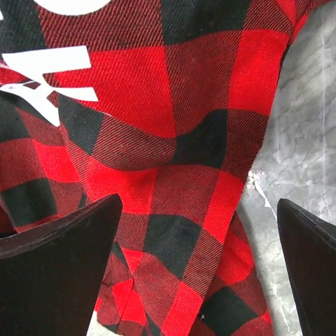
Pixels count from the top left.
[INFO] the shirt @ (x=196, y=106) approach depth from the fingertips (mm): 17
